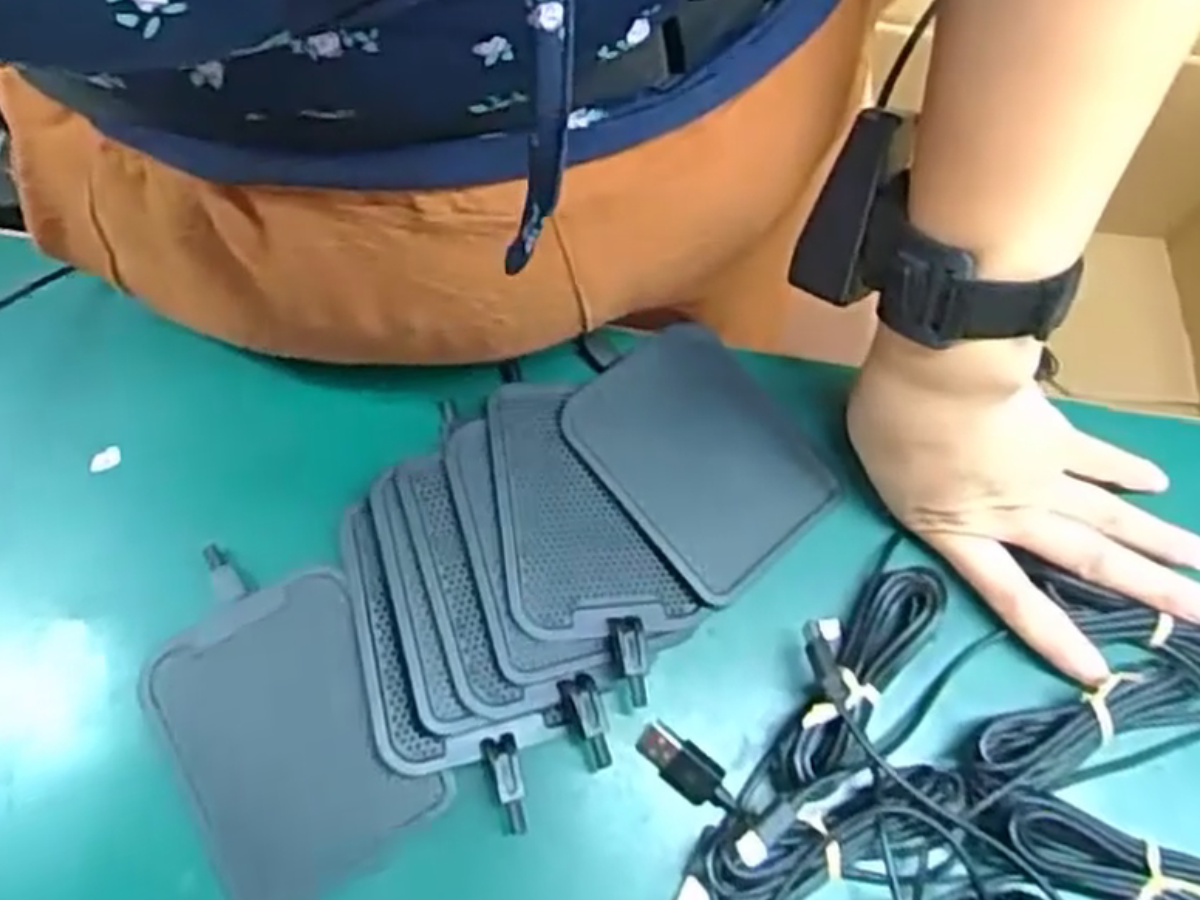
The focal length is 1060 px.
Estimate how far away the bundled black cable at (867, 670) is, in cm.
38.7
